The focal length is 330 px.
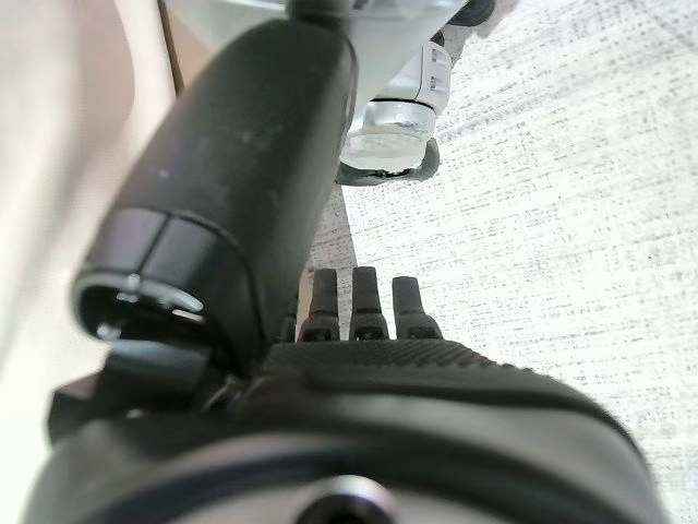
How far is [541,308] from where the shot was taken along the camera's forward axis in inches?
25.12

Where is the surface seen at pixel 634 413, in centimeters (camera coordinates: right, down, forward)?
(58.6, 29.2, 61.3)

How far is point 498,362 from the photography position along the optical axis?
683 millimetres

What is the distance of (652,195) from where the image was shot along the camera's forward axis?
1.796 ft

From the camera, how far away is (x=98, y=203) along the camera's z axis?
0.372m

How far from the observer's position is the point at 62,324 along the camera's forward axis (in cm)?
36.7

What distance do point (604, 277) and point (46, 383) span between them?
2.796 feet

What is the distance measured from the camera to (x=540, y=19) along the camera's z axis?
55.8 cm

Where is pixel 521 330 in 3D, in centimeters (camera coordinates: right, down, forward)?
(39.6, 14.3, 65.8)

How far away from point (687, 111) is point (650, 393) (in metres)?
0.487

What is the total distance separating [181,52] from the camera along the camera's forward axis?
17.73 inches

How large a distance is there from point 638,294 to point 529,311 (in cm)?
17.2

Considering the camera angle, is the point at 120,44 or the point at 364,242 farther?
the point at 364,242

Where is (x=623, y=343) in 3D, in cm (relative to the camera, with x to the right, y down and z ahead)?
(54.8, 15.5, 59.8)

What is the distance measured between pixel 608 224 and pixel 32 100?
0.836 meters

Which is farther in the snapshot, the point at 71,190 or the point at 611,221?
the point at 611,221

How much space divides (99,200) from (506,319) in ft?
2.323

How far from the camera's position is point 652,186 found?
54.5 centimetres

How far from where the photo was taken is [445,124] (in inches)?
25.18

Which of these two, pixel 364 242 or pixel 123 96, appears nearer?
pixel 123 96

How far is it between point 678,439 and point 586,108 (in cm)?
63.2
